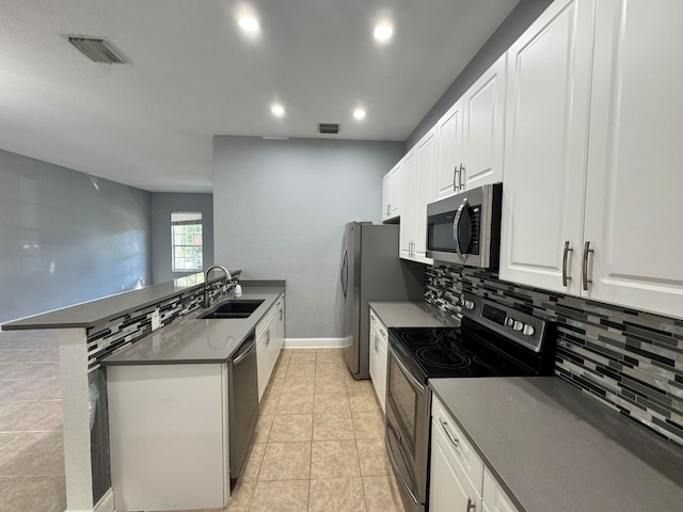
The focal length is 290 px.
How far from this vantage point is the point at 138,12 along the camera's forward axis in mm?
1749

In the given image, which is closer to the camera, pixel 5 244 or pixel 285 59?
pixel 285 59

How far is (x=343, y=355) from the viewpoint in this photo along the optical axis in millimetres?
3740

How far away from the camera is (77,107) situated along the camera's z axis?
9.97 ft

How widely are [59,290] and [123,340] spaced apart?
5755mm

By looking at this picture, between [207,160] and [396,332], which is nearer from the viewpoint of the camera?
[396,332]

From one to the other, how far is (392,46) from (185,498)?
3.14 m

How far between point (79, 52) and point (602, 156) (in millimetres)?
3263

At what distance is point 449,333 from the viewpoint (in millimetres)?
1989

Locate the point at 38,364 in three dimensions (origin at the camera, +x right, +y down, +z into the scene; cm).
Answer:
(-360, 129, 340)

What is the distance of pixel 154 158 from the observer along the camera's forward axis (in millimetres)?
5035

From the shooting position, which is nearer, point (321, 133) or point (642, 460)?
point (642, 460)

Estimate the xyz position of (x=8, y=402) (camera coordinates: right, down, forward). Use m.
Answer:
(-3.02, 1.33, 2.59)

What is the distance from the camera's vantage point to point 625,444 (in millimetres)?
904

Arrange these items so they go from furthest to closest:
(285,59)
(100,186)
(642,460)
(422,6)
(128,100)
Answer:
1. (100,186)
2. (128,100)
3. (285,59)
4. (422,6)
5. (642,460)

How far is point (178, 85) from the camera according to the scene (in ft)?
8.50

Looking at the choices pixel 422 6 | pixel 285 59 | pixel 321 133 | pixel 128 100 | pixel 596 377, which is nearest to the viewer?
pixel 596 377

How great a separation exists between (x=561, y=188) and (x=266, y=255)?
346 centimetres

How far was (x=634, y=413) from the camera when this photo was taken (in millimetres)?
1001

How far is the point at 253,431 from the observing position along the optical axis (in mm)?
2156

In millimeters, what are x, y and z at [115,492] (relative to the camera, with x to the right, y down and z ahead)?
(-1240, 1299, 1571)

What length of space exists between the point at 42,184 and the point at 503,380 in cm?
763

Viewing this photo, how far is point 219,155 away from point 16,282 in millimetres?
4289
